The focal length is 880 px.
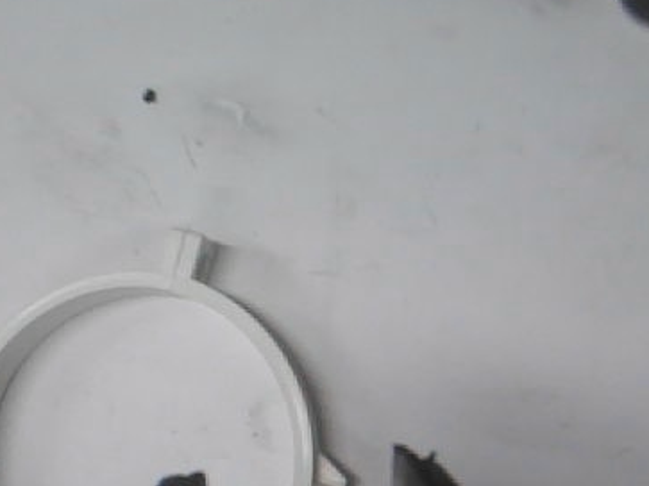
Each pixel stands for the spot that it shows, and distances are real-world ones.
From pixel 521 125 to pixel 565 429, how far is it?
0.330 ft

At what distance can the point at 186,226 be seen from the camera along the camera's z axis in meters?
0.303

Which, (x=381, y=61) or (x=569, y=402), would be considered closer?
(x=569, y=402)

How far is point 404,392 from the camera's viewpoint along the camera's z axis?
0.939ft

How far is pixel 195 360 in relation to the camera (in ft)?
0.962

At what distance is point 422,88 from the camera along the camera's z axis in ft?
1.001

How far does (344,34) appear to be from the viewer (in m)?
0.311

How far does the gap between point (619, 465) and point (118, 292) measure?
16.9cm

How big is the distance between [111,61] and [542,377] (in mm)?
184

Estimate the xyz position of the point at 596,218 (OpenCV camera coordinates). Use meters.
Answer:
(0.088, -0.008, 0.292)

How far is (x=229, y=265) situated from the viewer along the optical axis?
0.980ft

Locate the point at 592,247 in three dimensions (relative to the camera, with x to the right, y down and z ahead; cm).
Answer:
(8.7, 0.2, 29.0)

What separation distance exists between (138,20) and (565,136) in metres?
0.154

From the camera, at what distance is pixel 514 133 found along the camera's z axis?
0.300 meters

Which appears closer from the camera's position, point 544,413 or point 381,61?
point 544,413

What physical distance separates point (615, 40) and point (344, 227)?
0.109 m

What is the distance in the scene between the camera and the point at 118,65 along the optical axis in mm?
316

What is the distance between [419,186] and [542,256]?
0.152ft

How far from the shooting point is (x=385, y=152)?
30.2 cm

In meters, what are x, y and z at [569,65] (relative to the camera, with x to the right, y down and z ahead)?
(0.081, -0.059, 0.302)
